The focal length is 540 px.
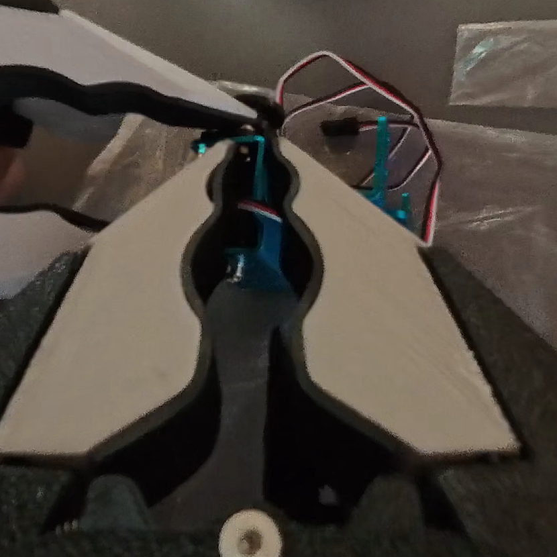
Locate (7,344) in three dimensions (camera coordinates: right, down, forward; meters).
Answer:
(-0.039, 0.009, 0.077)

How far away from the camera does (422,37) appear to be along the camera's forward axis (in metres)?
0.215

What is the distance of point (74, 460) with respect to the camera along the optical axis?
2.59 inches

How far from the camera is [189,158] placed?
22.8cm

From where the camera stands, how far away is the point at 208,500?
17.9 cm

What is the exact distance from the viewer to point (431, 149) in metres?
0.195

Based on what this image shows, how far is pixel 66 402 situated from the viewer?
7.1cm

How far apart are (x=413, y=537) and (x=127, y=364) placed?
41 mm

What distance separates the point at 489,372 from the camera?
7.7 centimetres

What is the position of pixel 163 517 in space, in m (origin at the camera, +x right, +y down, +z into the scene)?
(-0.037, 0.072, 0.181)

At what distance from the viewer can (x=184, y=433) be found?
0.074 meters

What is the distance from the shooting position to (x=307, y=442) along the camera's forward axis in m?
0.080

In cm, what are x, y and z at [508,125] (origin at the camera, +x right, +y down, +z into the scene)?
(8.3, -5.7, 19.3)
